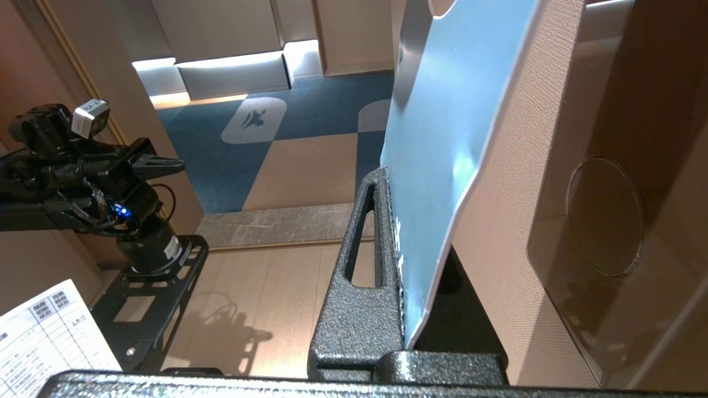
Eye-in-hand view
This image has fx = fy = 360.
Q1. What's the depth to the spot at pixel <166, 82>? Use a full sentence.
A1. In camera coordinates, the spot at pixel <166, 82> has a depth of 296.2 cm.

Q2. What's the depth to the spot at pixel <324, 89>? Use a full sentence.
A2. In camera coordinates, the spot at pixel <324, 89> has a depth of 279.9 cm.

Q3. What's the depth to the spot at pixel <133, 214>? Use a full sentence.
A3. In camera coordinates, the spot at pixel <133, 214> has a depth of 55.9 cm.

